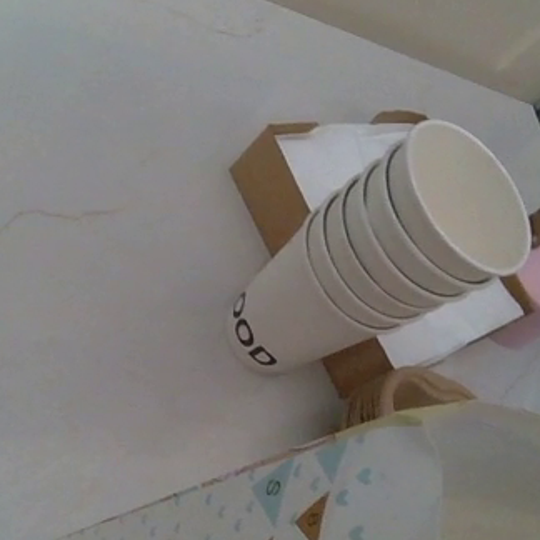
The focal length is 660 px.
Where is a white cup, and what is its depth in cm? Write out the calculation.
Position in the image: (459, 205)
Endpoints: (410, 132), (505, 275)
Apparent size = √((505 - 410)² + (275 - 132)²) = 172 px
Actual size ≈ 8.3 cm
Distance from the camera = focal length × actual size / apparent size = 660 × 8.3 / 172 = 31.8 cm
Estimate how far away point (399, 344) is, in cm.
46.9
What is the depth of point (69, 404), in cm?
37.9
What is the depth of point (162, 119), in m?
0.506
